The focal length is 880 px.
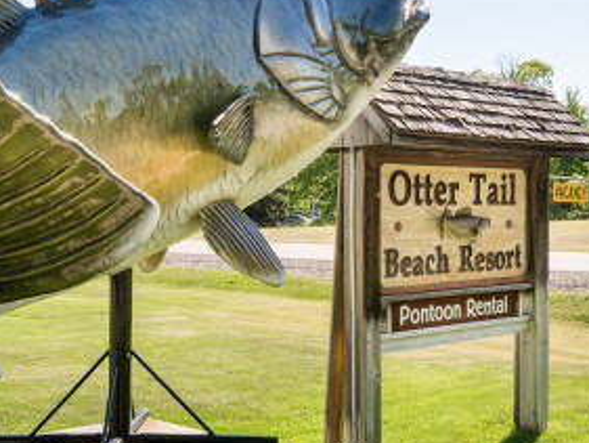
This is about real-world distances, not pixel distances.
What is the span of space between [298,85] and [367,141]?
3.02 meters

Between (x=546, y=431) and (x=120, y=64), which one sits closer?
(x=120, y=64)

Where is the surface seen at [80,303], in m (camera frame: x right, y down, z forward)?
(-3.76, 1.43, 15.28)

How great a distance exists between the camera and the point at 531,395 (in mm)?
7011

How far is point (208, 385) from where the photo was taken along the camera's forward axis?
28.8 ft

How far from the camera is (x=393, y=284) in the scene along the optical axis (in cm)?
578

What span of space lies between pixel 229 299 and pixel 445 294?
9974mm

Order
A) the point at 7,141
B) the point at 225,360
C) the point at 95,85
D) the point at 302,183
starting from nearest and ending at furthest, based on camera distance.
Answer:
1. the point at 7,141
2. the point at 95,85
3. the point at 225,360
4. the point at 302,183

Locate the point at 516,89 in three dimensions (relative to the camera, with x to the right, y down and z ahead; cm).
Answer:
(177, -106, 702)

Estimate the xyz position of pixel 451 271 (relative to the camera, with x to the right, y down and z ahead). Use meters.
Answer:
(1.11, 0.35, 6.25)

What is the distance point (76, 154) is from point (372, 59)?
1.36m

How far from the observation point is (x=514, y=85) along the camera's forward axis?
7069mm

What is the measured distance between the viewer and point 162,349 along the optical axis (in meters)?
10.8

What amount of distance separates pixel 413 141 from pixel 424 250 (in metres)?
0.79

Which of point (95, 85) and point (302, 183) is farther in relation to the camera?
point (302, 183)

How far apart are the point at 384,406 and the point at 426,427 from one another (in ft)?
2.30

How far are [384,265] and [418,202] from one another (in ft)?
1.79

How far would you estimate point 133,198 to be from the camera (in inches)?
70.1

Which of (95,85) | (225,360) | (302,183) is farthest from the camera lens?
(302,183)

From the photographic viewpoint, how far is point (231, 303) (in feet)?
50.2

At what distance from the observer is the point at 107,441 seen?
152 inches

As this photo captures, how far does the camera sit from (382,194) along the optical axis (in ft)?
18.7

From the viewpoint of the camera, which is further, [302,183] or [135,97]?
[302,183]
